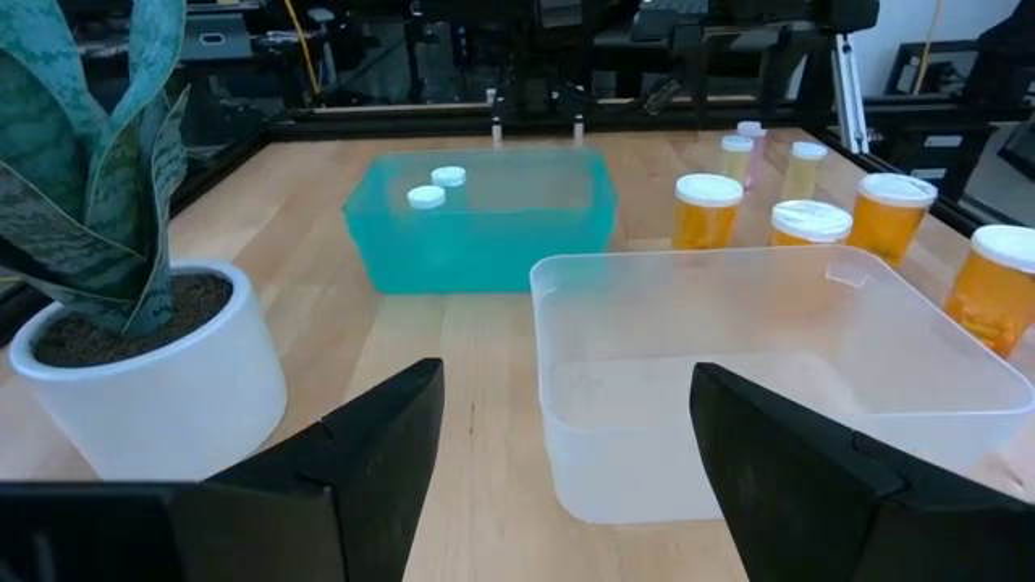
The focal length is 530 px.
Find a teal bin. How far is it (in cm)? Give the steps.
Position in the image: (526, 212)
Endpoints: (347, 224), (613, 218)
Apparent size = √((613 − 347)² + (224 − 218)²) = 266 px
True size ≈ 18.2 cm
Depth = focal length × true size / apparent size = 530 × 18.2 / 266 = 36.3 cm
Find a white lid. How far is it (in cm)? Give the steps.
Position in the image: (709, 191)
Endpoints: (676, 189), (743, 189)
Apparent size = 743 − 676 = 67 px
True size ≈ 4.7 cm
Depth = focal length × true size / apparent size = 530 × 4.7 / 67 = 37.2 cm
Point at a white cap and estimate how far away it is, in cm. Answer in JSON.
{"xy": [814, 220], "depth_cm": 32.3}
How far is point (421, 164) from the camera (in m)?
0.441
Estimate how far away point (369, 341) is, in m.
0.350
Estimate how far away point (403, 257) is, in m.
0.373
